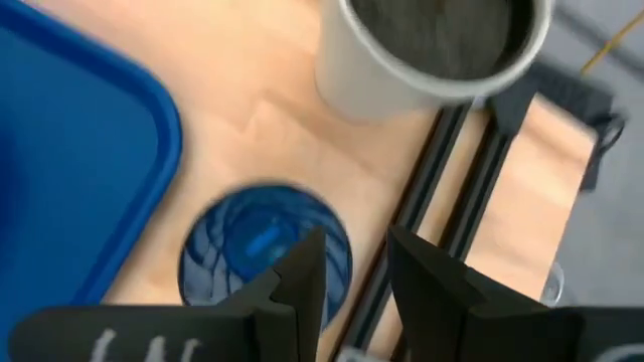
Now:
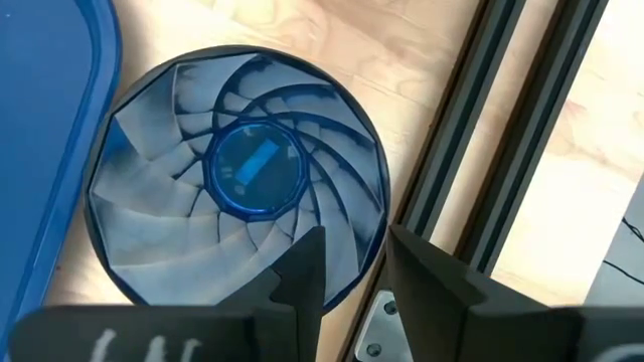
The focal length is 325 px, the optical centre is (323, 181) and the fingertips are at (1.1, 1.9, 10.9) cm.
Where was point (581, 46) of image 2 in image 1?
[489, 187]
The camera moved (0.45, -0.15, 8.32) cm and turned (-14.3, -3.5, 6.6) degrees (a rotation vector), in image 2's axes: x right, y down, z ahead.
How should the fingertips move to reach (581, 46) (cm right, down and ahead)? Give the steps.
In image 1: (489, 187)
Lens distortion: small
Without the rotation = (489, 187) rotated by (14.3, 3.5, -6.6) degrees = (516, 81)
Parallax in x = 516 - 581 = -65 px
Pixels from centre = 516 - 323 = 193 px
Depth = (focal length · move right - pixels from centre · move ahead) / parallax = (325 · 0.45 - 193 · 8.32) / (-65) = (146.25 - 1605.76) / (-65) = -1459.51 / (-65) = 22.5 cm
Right of the camera ≈ 18.1 cm
Down from the camera ≈ -9.5 cm
From the fingertips = (right, down, depth) - fingertips = (18.1, -9.5, 22.5) - (1.1, 1.9, 10.9) = (17.0, -11.4, 11.6) cm
Would the fingertips close on that exact spot? no
